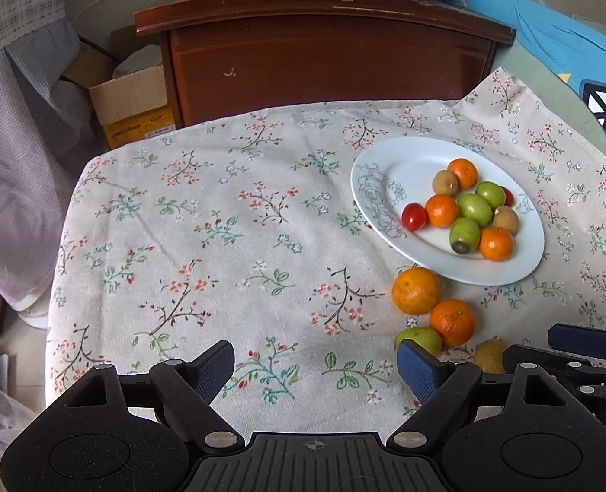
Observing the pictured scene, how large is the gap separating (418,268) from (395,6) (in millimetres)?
303

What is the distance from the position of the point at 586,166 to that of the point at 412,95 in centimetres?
26.3

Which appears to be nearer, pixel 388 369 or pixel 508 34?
pixel 388 369

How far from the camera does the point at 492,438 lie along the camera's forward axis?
0.05 metres

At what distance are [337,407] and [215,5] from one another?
0.36 metres

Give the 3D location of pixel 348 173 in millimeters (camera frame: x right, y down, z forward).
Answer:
(45, -73, 320)

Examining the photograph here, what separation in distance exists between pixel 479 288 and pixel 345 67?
0.986ft

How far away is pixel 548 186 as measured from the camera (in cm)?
33.6

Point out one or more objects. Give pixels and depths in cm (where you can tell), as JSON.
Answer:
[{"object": "cardboard box", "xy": [132, 99], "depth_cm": 41.2}, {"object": "dark wooden cabinet", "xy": [325, 55], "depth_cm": 34.0}, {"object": "blue cushion", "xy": [597, 77]}, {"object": "cloth", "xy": [186, 250], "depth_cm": 25.2}, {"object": "white plate", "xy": [528, 258], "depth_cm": 24.1}]

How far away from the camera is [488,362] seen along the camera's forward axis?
0.18m

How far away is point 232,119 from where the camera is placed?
0.37 meters

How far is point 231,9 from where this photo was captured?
0.842 ft

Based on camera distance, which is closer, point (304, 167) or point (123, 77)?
point (304, 167)

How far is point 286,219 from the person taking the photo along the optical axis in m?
0.28

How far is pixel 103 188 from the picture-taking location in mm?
299

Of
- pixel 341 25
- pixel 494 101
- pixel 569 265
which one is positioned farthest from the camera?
pixel 494 101

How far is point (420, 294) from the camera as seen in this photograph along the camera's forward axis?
0.20 metres

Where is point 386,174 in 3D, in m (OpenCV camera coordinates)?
(0.083, -0.072, 0.311)
